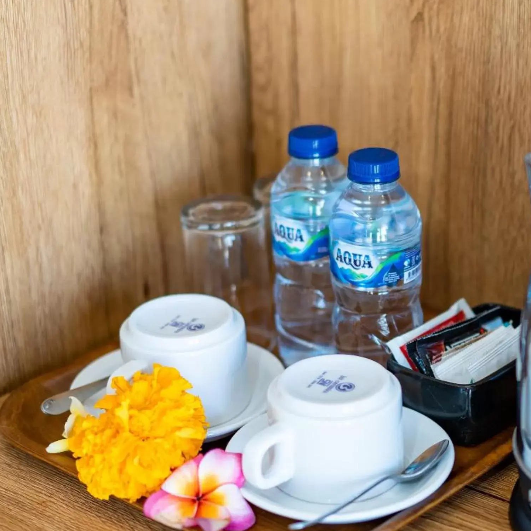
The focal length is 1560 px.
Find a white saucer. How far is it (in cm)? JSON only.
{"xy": [360, 508], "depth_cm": 93.5}
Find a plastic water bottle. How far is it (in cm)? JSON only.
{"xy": [304, 241], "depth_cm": 111.3}
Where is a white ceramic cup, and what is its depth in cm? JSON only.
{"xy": [329, 429], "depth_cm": 92.8}
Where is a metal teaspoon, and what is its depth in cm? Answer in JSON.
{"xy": [398, 478], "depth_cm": 95.4}
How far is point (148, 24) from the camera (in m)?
1.155
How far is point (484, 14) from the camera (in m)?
1.102
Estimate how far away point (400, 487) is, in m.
0.959
